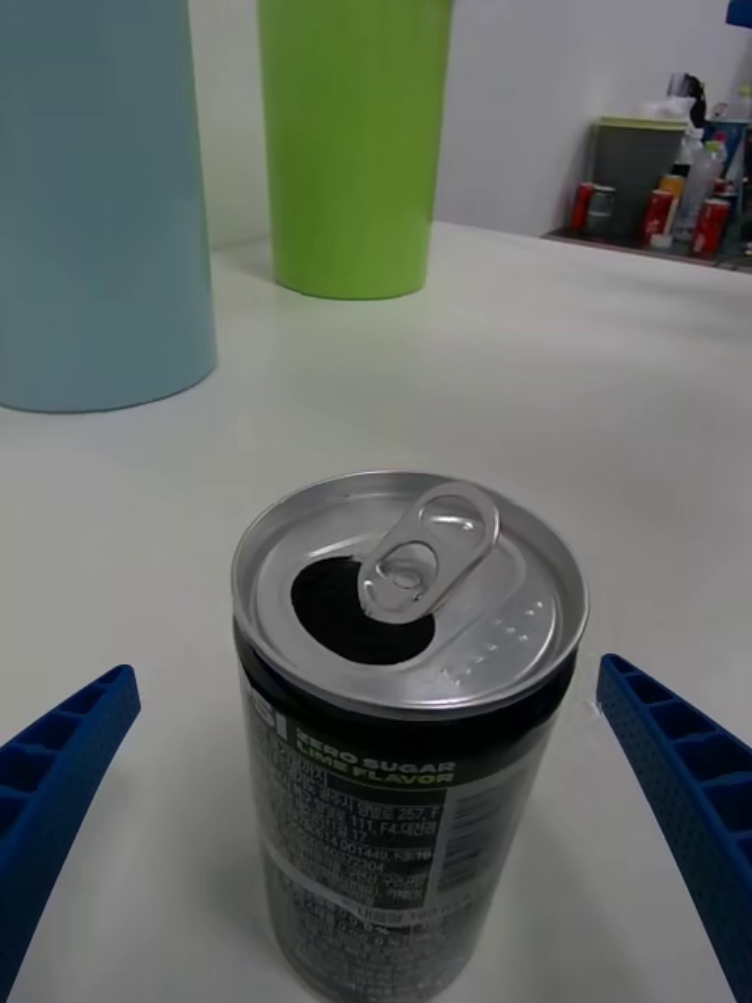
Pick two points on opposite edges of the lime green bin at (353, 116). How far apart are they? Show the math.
Actual size ≈ 14.4 cm
Edges: (268, 149), (437, 149)
Size in pixels = 437 - 268 = 169 px
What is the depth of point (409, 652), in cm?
8.3
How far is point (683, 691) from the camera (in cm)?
20.1
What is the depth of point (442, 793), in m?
0.081
